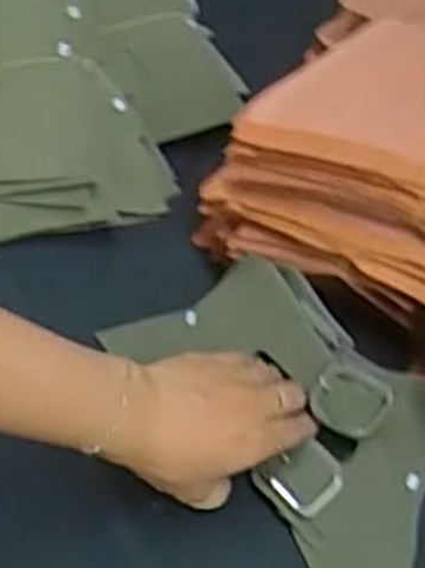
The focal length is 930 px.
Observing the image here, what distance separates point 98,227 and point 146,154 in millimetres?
62

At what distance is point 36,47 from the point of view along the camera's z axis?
611mm

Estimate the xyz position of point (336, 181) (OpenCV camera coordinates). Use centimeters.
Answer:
(7.1, -5.9, 54.1)

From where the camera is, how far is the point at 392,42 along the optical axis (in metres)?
0.570

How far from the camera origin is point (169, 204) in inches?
26.07

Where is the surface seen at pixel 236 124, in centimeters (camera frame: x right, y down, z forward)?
(1.4, -9.3, 54.8)

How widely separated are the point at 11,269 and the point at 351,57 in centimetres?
27.0

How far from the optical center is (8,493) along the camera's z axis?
22.92 inches

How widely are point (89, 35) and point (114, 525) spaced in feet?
1.080

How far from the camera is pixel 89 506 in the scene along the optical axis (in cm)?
58.5

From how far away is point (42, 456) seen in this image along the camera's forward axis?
59.5cm

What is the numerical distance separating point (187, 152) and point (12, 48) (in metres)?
0.143

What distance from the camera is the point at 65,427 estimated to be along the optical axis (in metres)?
0.451

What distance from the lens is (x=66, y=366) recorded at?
44.8 cm

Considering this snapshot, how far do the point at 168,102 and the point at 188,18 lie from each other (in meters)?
0.063

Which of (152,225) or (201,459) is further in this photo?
(152,225)

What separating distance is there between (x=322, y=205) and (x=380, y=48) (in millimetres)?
101

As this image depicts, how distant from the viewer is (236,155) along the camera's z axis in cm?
55.1

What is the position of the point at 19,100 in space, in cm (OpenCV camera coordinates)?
(-12.8, -12.1, 61.6)
